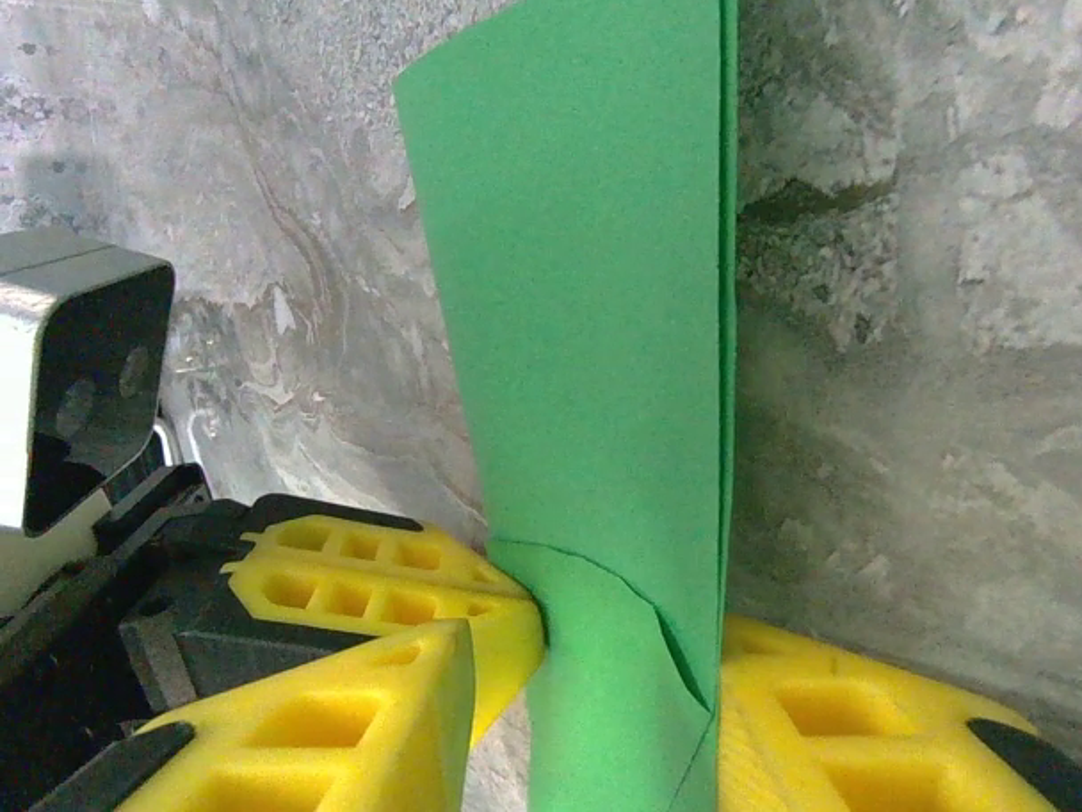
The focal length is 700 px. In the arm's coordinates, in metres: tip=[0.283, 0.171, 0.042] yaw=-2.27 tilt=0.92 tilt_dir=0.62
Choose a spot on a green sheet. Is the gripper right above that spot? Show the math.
Green sheet: pixel (572, 125)
Going straight down, the gripper lands at: (694, 591)
Gap right in the picture ≈ -0.024 m
Gap up in the picture ≈ 0.070 m
Picture right, in the arm's axes = (cos(yaw), sin(yaw)) = (cos(-2.27), sin(-2.27)) = (-0.644, -0.765)
Picture up, in the arm's axes = (-sin(yaw), cos(yaw)) = (0.765, -0.644)
Move = gap right · picture right + gap up · picture up = -0.024 · (-0.644, -0.765) + 0.070 · (0.765, -0.644) = (0.069, -0.027) m
Goal = tip + move = (0.283, 0.171) + (0.069, -0.027) = (0.352, 0.144) m
Distance to move = √(0.069² + (-0.027)²) = 0.074 m
Lined up (within 0.02 m)? 0.074 ≥ 0.02, so no
